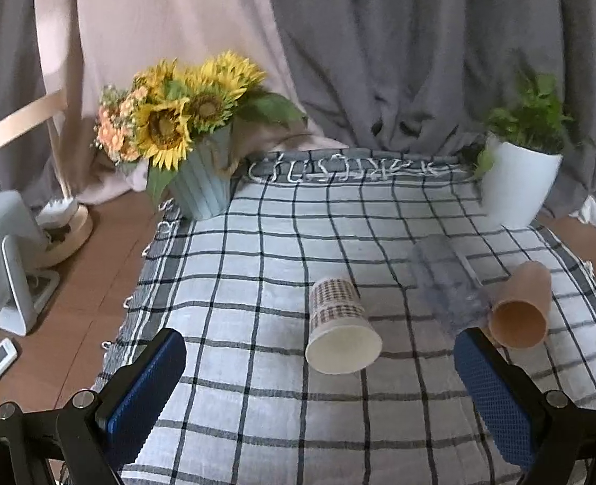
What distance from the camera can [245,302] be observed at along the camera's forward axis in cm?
40.0

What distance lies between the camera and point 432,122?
0.54 m

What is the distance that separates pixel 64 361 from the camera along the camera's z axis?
1.100 feet

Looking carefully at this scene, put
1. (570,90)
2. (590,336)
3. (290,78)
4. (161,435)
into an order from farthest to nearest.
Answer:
(290,78) → (570,90) → (590,336) → (161,435)

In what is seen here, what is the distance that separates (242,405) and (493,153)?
0.50 meters

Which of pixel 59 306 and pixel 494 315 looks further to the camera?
pixel 59 306

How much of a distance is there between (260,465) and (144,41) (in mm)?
652

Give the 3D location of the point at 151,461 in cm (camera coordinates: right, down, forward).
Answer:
(-14.7, 21.3, 24.2)

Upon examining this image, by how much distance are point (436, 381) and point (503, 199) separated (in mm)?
346

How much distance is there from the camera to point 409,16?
44.9cm

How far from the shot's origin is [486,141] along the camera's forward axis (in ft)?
1.49

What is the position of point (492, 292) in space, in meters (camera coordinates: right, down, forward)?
(0.261, 0.068, 0.380)

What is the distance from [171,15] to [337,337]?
584 millimetres

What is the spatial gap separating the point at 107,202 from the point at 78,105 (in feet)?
0.79

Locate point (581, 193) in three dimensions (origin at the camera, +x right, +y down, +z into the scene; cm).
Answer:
(54.6, -9.5, 44.5)

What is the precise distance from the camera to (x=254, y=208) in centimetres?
57.7

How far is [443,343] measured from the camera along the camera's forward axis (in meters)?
0.33

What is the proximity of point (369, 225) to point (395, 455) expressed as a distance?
1.155 ft

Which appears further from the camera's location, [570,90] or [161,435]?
[570,90]

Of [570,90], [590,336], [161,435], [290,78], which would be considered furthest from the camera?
[290,78]

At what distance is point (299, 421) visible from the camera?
0.918ft

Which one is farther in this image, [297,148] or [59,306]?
[297,148]

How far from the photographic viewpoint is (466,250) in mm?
448
